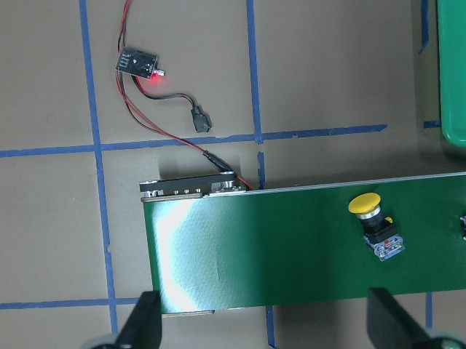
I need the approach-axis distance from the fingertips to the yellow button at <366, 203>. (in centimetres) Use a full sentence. The gripper's remaining advance to be level with the yellow button at <366, 203> is 25.8cm.
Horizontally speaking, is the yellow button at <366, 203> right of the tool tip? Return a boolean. true
